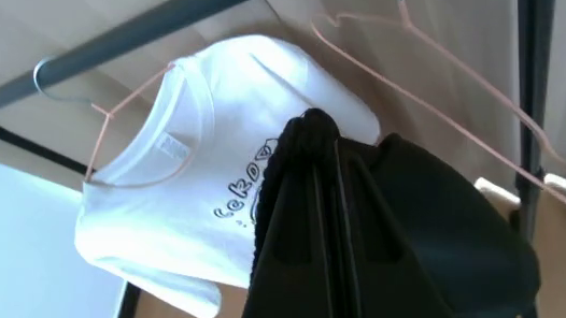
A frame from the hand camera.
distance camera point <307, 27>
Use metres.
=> 0.623 metres
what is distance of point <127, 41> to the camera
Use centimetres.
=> 29.0 centimetres
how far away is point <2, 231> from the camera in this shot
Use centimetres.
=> 135.2 centimetres
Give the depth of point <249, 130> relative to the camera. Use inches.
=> 22.7 inches
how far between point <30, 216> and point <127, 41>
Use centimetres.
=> 149.1 centimetres
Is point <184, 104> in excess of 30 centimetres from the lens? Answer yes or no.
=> yes
